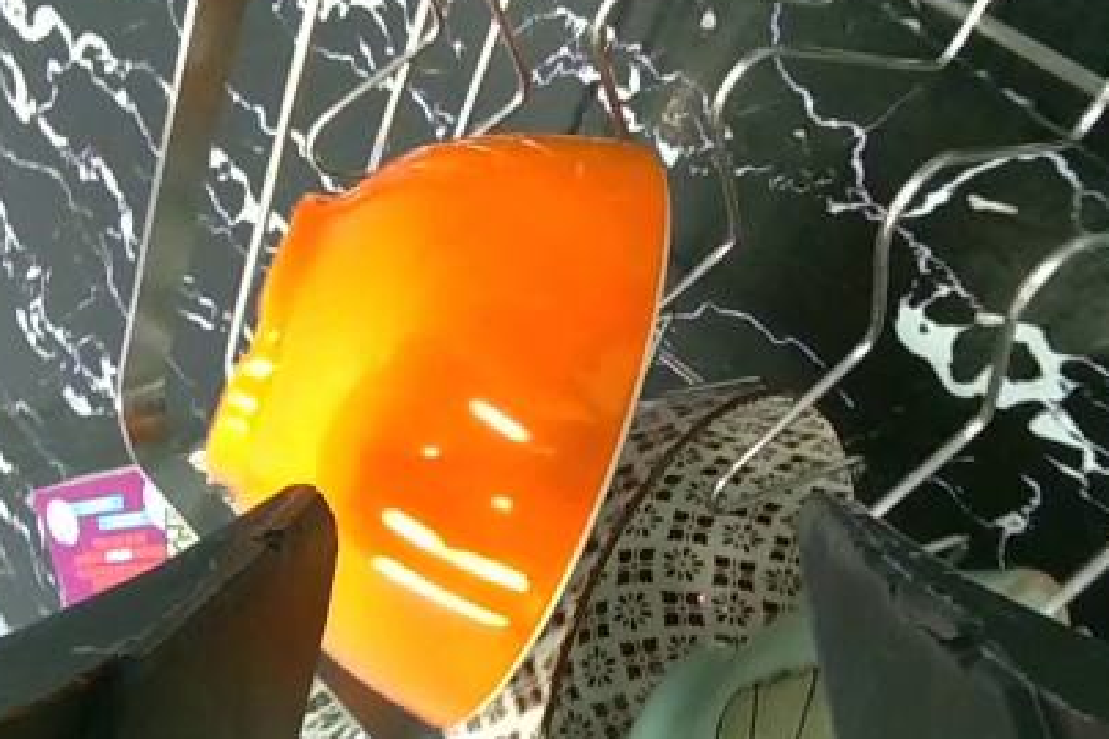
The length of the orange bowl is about 93 mm.
